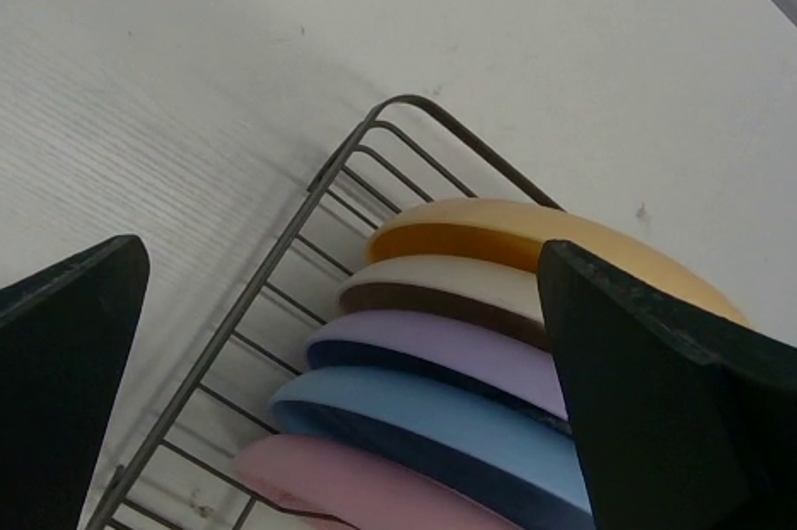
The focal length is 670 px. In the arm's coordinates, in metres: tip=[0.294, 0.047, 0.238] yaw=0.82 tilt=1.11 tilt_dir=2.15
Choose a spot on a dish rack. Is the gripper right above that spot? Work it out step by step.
Dish rack: pixel (174, 510)
Going straight down, the gripper lands at: (170, 267)
Error right in the picture ≈ 0.009 m
Error up in the picture ≈ -0.121 m
Picture right, in the arm's axes = (cos(yaw), sin(yaw)) = (cos(0.82), sin(0.82)) = (0.682, 0.731)
Picture up, in the arm's axes = (-sin(yaw), cos(yaw)) = (-0.731, 0.682)
Move = error right · picture right + error up · picture up = 0.009 · (0.682, 0.731) + (-0.121) · (-0.731, 0.682) = (0.095, -0.076) m
New position = tip + move = (0.294, 0.047) + (0.095, -0.076) = (0.389, -0.029) m
Distance to move = √(0.095² + (-0.076)²) = 0.122 m
Lined up (within 0.02 m)? 0.122 ≥ 0.02, so no
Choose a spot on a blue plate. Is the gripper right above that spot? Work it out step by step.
Blue plate: pixel (439, 430)
Going straight down, the gripper lands at: (170, 267)
Error right in the picture ≈ 0.059 m
Error up in the picture ≈ -0.054 m
Picture right, in the arm's axes = (cos(yaw), sin(yaw)) = (cos(0.82), sin(0.82)) = (0.682, 0.731)
Picture up, in the arm's axes = (-sin(yaw), cos(yaw)) = (-0.731, 0.682)
Move = error right · picture right + error up · picture up = 0.059 · (0.682, 0.731) + (-0.054) · (-0.731, 0.682) = (0.080, 0.006) m
New position = tip + move = (0.294, 0.047) + (0.080, 0.006) = (0.374, 0.053) m
Distance to move = √(0.080² + 0.006²) = 0.080 m
Lined up (within 0.02 m)? 0.080 ≥ 0.02, so no
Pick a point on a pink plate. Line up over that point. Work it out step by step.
Pink plate: pixel (429, 527)
Going straight down, the gripper lands at: (170, 267)
Error right in the picture ≈ 0.054 m
Error up in the picture ≈ -0.083 m
Picture right, in the arm's axes = (cos(yaw), sin(yaw)) = (cos(0.82), sin(0.82)) = (0.682, 0.731)
Picture up, in the arm's axes = (-sin(yaw), cos(yaw)) = (-0.731, 0.682)
Move = error right · picture right + error up · picture up = 0.054 · (0.682, 0.731) + (-0.083) · (-0.731, 0.682) = (0.098, -0.017) m
New position = tip + move = (0.294, 0.047) + (0.098, -0.017) = (0.392, 0.030) m
Distance to move = √(0.098² + (-0.017)²) = 0.099 m
Lined up before the move (within 0.02 m)? 0.099 ≥ 0.02, so no
